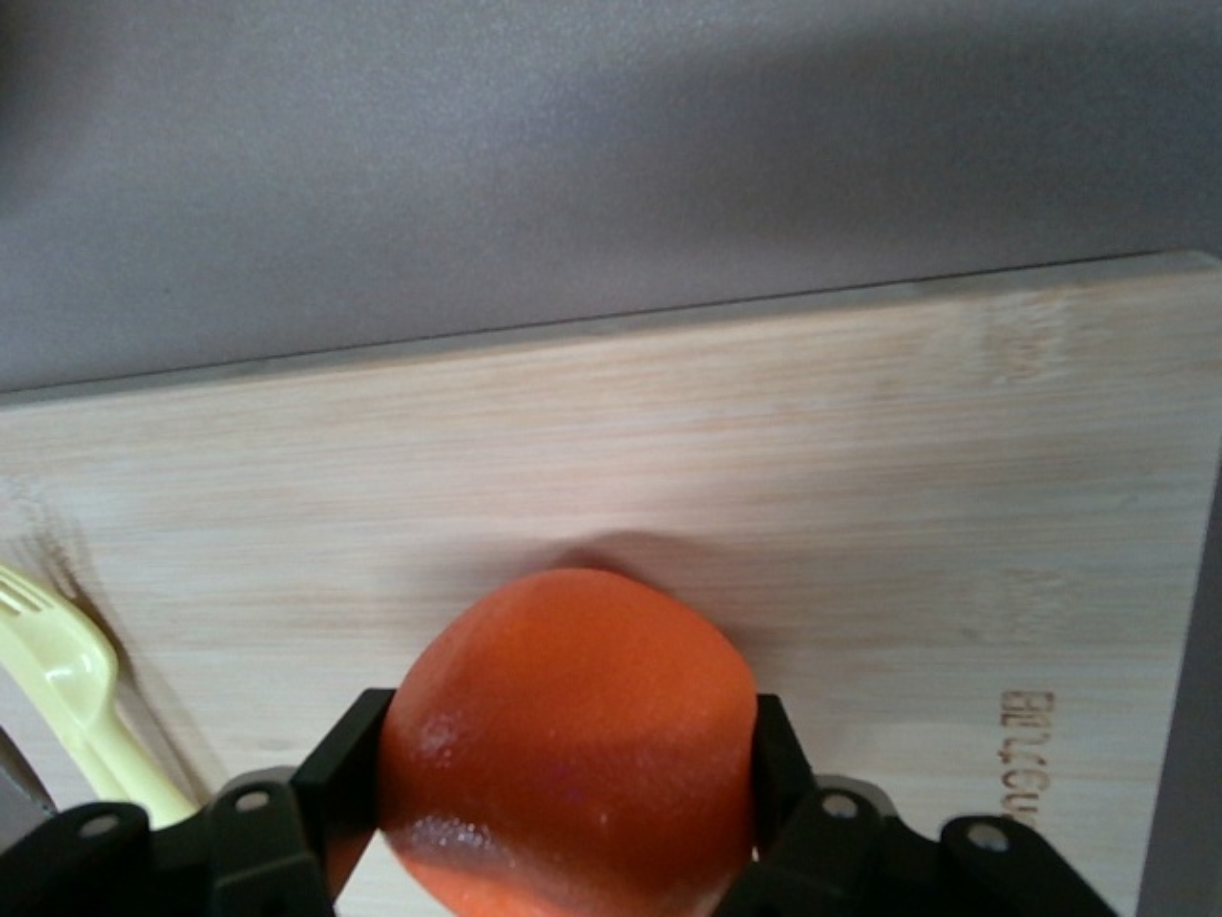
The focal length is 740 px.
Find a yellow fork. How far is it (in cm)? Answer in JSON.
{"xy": [67, 677], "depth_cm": 20.5}
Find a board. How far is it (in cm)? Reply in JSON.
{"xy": [764, 461], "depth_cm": 14.3}
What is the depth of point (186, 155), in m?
0.153
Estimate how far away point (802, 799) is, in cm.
11.4
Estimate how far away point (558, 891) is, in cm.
11.2
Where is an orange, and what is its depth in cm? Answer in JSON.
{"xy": [569, 734], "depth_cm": 11.7}
